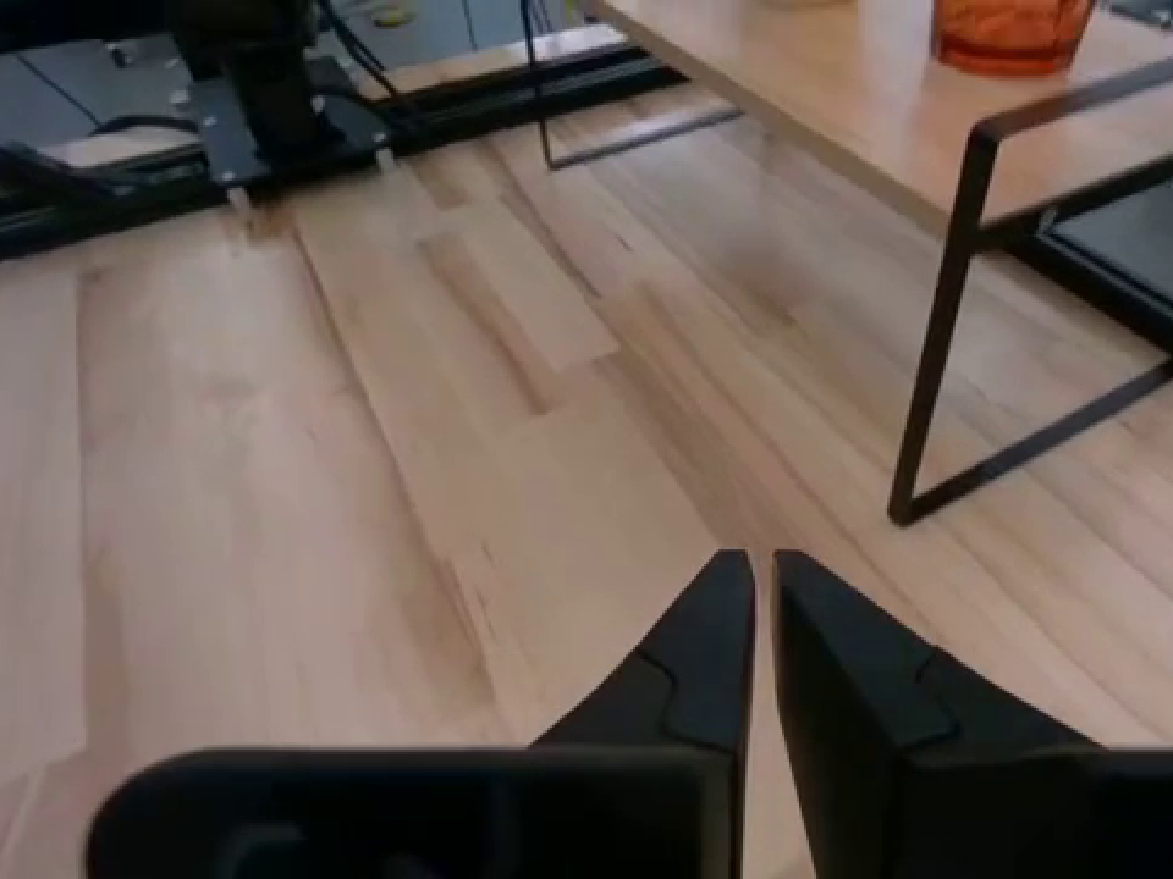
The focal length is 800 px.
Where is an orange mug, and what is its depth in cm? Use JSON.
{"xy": [1008, 37], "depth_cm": 32.5}
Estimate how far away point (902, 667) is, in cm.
7.2
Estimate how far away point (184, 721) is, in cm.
29.9
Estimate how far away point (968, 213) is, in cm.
24.9
